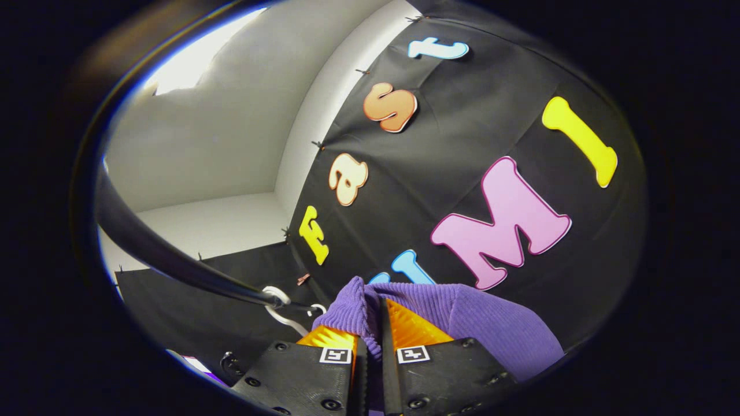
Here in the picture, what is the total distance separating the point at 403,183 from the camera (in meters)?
0.59

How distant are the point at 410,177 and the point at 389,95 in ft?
1.30

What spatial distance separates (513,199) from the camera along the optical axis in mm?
355

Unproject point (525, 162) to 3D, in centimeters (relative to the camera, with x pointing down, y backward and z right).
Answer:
(-14.1, -32.2, 38.3)

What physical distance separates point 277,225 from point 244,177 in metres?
0.85

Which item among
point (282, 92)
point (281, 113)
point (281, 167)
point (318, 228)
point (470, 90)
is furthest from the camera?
point (281, 167)

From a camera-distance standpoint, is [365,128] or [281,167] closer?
[365,128]

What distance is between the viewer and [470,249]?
44.4cm

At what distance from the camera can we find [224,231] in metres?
1.52

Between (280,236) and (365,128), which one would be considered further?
(280,236)

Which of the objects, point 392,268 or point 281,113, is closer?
point 392,268

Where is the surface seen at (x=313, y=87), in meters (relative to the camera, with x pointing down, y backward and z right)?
(-1.632, -1.575, -0.665)

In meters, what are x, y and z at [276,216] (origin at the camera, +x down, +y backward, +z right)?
(0.056, -1.959, -1.117)

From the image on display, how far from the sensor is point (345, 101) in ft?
2.49

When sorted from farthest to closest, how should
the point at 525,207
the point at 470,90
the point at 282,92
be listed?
the point at 282,92 → the point at 470,90 → the point at 525,207

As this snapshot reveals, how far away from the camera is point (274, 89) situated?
4.251 ft

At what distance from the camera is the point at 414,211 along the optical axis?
0.57 metres

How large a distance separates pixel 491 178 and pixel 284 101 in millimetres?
2108

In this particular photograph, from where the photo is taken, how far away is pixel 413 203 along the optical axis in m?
0.57

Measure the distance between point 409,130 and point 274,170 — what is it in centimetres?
215.7

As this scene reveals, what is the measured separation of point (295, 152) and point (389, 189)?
165.6cm

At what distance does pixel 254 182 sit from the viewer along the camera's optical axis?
202.9cm

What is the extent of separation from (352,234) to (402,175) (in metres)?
0.35
